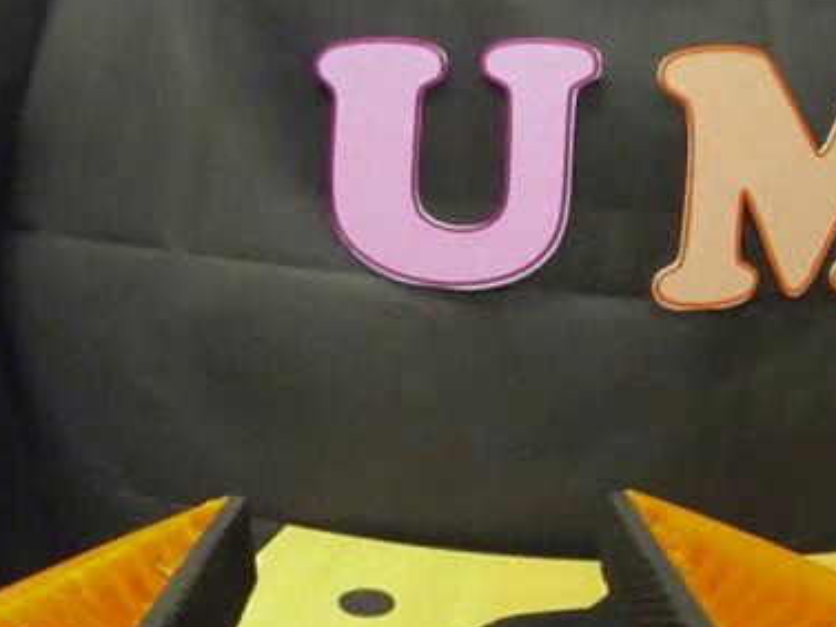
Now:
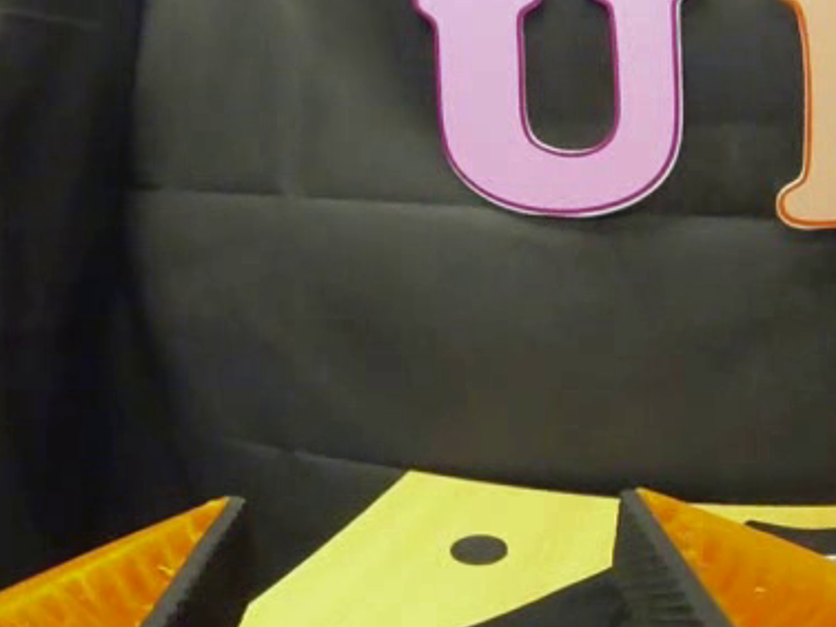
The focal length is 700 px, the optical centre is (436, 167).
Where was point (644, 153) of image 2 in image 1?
[529, 233]
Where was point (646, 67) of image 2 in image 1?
[538, 151]
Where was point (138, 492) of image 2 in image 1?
[7, 540]
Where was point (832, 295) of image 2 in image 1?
[699, 369]
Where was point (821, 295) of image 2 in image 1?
[689, 369]
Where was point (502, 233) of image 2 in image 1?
[385, 301]
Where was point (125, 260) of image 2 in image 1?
out of view
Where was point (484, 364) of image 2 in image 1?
[360, 426]
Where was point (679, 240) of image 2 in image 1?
[557, 315]
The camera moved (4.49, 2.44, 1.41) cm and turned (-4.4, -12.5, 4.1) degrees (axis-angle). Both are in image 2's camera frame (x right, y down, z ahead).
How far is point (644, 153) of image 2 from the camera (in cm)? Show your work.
In image 1: (529, 233)
Lens distortion: too large to triangulate
Depth by eye: about 64.8 cm
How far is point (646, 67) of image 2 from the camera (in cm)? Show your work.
In image 1: (538, 151)
Lens distortion: too large to triangulate
Depth by eye: about 64.7 cm
